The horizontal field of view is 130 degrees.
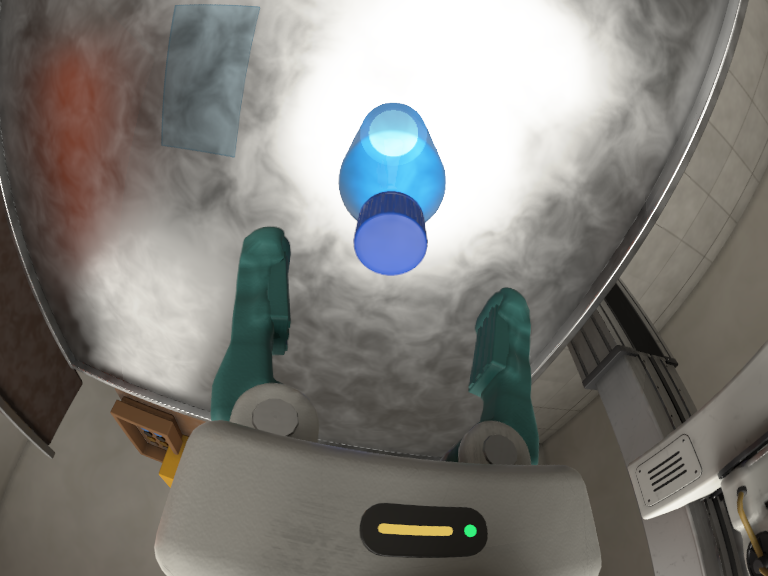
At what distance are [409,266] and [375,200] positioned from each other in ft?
0.116

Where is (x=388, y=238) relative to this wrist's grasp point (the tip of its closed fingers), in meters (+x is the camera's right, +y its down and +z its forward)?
(0.000, -0.019, 0.027)

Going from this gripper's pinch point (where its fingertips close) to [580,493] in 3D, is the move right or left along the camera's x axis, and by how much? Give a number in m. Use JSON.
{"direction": "right", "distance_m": 0.034}

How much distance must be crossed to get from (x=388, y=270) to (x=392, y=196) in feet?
0.116

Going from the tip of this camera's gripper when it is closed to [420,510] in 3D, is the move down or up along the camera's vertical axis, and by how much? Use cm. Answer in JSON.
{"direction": "down", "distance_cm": 3.4}

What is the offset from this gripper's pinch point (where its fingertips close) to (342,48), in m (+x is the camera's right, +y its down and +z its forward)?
(-0.045, -0.241, 0.161)

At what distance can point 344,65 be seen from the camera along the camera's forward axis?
295 millimetres

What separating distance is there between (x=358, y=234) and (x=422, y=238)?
29 mm

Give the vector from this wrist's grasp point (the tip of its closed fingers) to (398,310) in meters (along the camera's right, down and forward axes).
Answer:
(0.019, 0.036, 0.375)

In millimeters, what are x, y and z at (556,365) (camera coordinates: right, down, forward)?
(1076, 483, 1893)

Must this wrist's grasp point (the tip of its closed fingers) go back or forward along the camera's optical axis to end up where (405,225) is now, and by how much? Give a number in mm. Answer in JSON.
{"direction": "forward", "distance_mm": 23}

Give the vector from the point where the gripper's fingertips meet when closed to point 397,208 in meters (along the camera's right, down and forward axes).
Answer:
(0.004, -0.032, 0.024)

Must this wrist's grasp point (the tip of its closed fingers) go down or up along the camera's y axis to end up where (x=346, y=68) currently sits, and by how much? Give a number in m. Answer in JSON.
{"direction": "up", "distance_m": 0.223}

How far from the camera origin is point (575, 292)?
1.532 ft

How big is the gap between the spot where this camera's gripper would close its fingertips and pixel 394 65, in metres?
0.282

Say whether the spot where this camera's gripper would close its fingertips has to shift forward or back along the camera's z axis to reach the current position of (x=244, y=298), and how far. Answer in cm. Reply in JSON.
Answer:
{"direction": "back", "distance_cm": 3.6}

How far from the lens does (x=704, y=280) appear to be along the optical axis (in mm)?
1404

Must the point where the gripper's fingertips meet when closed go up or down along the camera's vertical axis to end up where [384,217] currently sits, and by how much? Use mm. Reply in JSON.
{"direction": "up", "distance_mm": 28}

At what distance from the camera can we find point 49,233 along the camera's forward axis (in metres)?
0.417

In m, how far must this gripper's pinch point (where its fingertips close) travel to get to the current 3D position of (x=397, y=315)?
0.385
